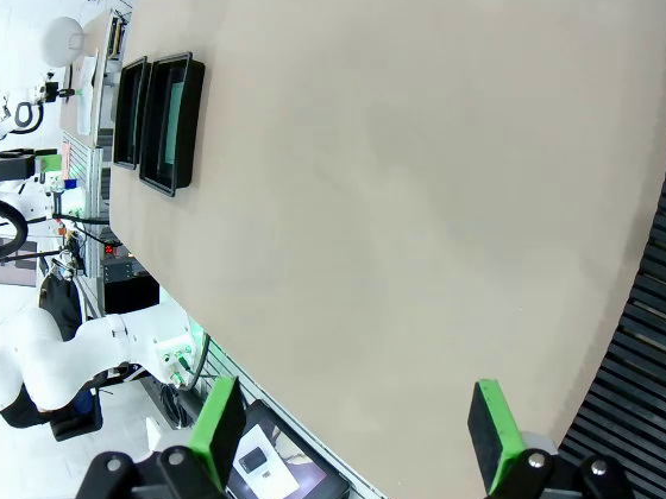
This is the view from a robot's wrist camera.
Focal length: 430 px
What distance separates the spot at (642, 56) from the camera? 0.172 metres from the camera.
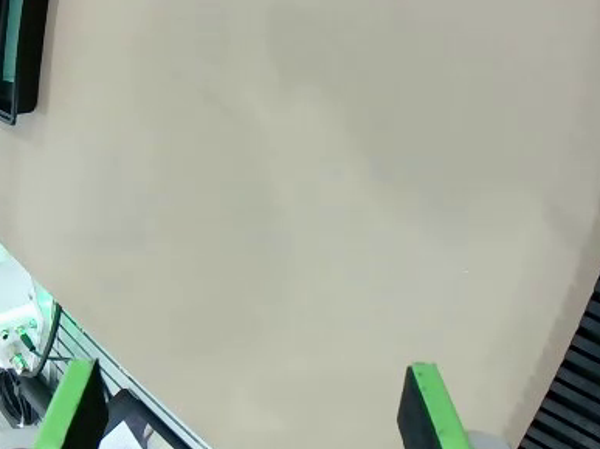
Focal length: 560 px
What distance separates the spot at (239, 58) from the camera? 0.331 metres from the camera.
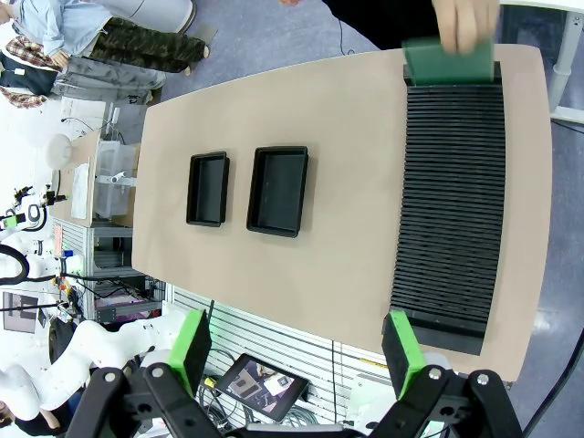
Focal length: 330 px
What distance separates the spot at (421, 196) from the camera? 0.530 metres from the camera.
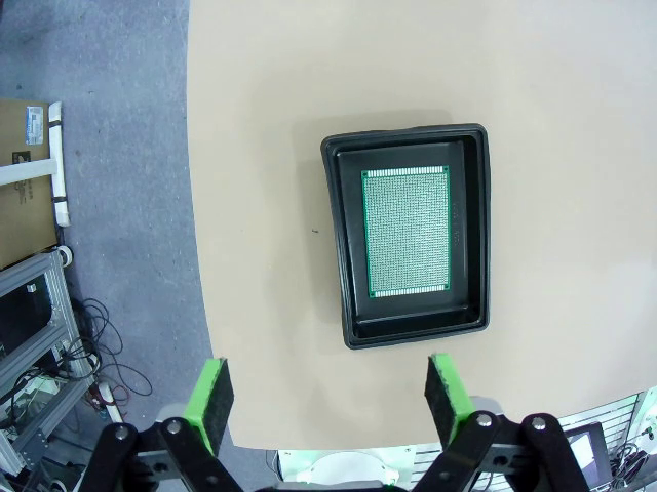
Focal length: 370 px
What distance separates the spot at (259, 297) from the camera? 0.349 metres from the camera.
